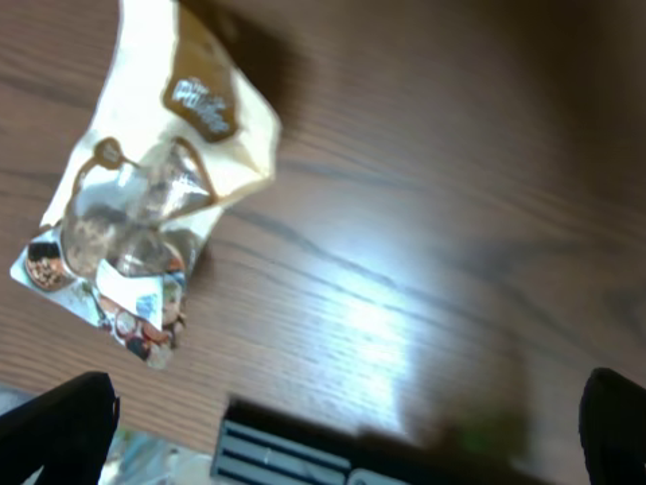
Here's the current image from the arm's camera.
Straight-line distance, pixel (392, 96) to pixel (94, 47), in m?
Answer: ~0.204 m.
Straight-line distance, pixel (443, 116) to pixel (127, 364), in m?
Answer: ~0.308 m.
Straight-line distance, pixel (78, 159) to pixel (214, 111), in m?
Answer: ~0.120 m.
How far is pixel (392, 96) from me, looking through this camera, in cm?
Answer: ~27.5 cm.
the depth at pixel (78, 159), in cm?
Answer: ~31.3 cm.
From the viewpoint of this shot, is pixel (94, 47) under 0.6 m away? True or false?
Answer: True.
